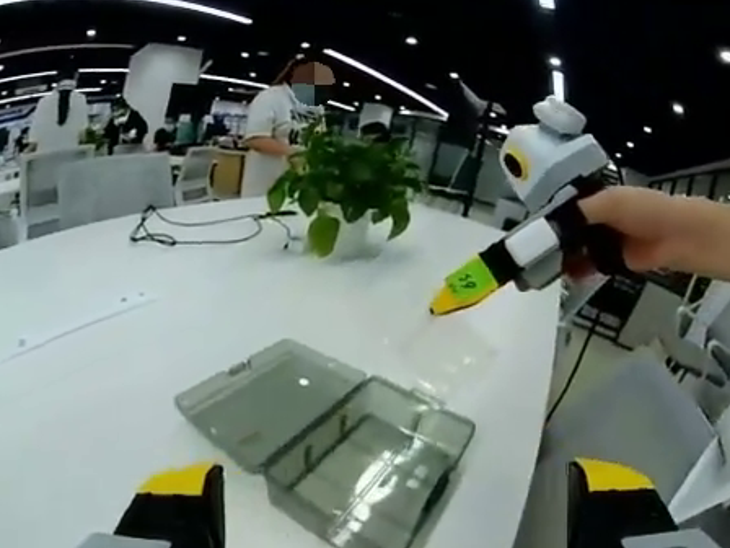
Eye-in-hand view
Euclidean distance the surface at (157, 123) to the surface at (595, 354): 230.1 inches.
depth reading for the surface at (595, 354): 82.0 inches.
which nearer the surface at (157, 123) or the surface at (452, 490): The surface at (452, 490).
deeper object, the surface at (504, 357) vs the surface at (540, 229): The surface at (504, 357).
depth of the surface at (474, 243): 50.0 inches.
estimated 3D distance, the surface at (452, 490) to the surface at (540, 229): 9.2 inches.
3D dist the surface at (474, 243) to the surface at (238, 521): 48.4 inches.
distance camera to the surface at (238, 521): 7.7 inches.
